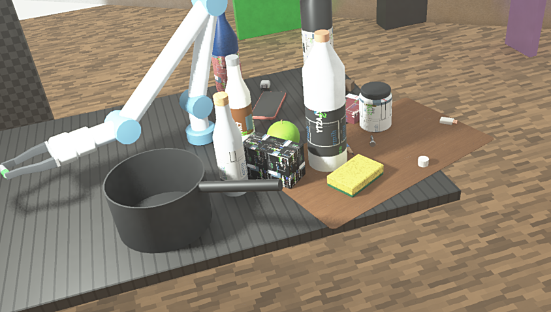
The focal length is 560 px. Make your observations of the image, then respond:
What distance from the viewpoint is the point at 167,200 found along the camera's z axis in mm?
1213

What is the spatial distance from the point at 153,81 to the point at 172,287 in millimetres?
1192

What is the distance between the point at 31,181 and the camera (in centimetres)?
133.0

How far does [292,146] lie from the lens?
1204mm

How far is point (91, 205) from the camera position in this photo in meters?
1.229

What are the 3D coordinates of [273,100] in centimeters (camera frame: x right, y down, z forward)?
(-0.4, -15.4, 154.4)

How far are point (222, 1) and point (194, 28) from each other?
9.0cm

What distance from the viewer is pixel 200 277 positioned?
7.307 feet

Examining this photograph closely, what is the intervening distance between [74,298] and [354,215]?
551 mm

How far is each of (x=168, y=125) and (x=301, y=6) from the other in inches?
19.08

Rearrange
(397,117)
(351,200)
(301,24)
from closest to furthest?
(351,200), (397,117), (301,24)

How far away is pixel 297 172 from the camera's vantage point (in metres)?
1.217

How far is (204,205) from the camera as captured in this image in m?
1.102

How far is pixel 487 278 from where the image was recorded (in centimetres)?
208.9

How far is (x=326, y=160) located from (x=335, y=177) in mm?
62

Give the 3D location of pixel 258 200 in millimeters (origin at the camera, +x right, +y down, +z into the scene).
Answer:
(-35, 94, 1192)

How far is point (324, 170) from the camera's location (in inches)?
49.26

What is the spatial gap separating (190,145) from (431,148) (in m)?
0.585

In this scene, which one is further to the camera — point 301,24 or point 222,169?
point 301,24

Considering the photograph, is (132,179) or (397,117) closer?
(132,179)

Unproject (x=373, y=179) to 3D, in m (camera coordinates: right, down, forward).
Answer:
(0.210, 0.051, 1.202)

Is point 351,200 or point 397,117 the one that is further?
point 397,117

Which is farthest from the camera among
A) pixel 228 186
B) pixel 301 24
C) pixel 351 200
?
pixel 301 24
